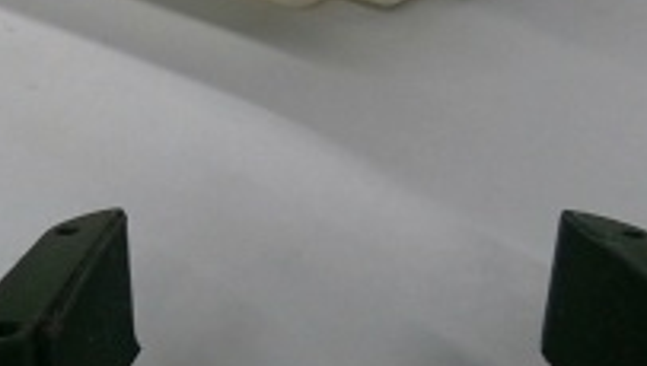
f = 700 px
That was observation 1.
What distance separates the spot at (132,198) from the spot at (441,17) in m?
Roughly 0.084 m.

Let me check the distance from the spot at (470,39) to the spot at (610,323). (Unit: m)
Roughly 0.094 m.

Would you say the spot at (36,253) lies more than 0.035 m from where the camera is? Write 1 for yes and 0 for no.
1

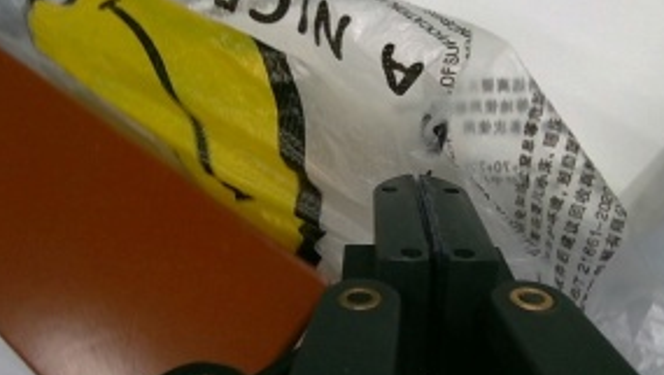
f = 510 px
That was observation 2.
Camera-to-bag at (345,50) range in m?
Roughly 0.128 m.

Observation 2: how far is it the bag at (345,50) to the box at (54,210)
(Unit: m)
Roughly 0.080 m.

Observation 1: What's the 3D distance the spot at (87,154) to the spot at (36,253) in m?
Roughly 0.059 m.

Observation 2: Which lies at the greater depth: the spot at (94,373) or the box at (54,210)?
The box at (54,210).

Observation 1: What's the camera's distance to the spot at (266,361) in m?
Roughly 0.111 m.

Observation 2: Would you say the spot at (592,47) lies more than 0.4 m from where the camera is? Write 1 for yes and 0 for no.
0

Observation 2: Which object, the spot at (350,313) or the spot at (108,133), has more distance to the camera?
The spot at (108,133).

